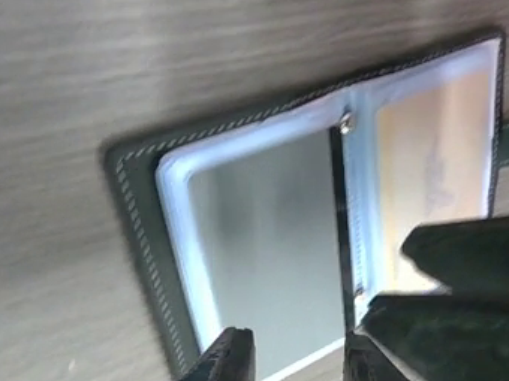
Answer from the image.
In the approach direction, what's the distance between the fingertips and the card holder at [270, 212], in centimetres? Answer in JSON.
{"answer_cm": 5.7}
